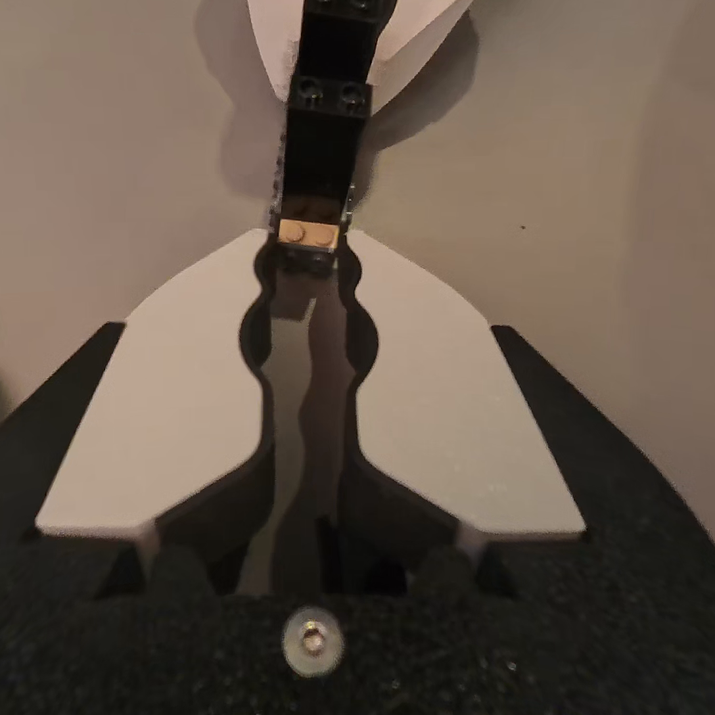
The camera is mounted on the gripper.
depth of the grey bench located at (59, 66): 15 centimeters.
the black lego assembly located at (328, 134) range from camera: 11 centimeters.
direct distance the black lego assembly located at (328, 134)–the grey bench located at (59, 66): 10 centimeters.
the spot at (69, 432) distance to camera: 7 centimeters.
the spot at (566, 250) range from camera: 17 centimeters.
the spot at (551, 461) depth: 8 centimeters.
